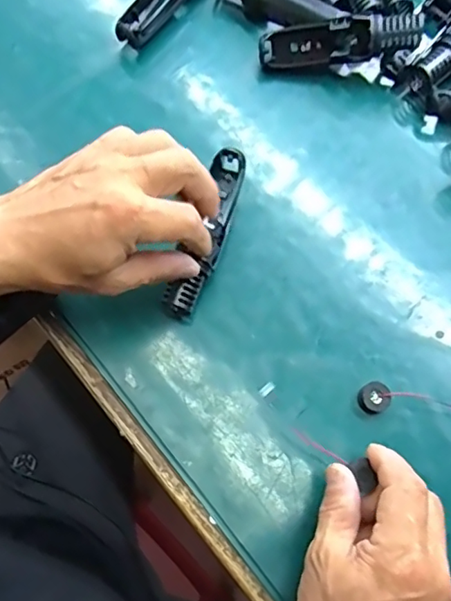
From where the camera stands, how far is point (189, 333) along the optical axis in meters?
0.392

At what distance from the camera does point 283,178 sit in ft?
1.453

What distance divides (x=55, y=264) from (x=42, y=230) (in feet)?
0.065

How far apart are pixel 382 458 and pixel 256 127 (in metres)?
0.284

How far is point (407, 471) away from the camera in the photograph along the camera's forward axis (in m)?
0.294

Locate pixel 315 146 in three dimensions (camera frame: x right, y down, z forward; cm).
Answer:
(7.1, -11.9, 45.6)

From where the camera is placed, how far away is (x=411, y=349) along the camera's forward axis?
0.391 m

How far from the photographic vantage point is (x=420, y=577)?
257 millimetres

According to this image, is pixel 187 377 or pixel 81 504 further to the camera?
pixel 81 504

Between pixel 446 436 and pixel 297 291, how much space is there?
14.7cm

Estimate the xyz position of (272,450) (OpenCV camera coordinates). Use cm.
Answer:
(3.3, 10.3, 36.1)

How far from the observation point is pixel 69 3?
0.505m

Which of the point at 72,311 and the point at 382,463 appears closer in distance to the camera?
the point at 382,463

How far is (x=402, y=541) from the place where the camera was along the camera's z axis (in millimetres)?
264

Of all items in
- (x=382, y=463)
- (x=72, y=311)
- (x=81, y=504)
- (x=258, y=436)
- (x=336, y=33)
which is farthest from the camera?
(x=81, y=504)

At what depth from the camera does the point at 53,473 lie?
22.15 inches

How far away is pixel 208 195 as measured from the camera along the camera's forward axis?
0.365 m

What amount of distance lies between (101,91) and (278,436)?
31.3cm

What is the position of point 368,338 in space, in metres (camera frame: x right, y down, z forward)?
(0.104, 0.029, 0.394)

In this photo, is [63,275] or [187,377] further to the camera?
[187,377]

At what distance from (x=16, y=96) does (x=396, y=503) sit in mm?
428

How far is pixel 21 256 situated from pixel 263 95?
26.0 centimetres

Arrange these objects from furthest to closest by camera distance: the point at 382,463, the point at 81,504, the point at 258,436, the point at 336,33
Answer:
1. the point at 81,504
2. the point at 336,33
3. the point at 258,436
4. the point at 382,463
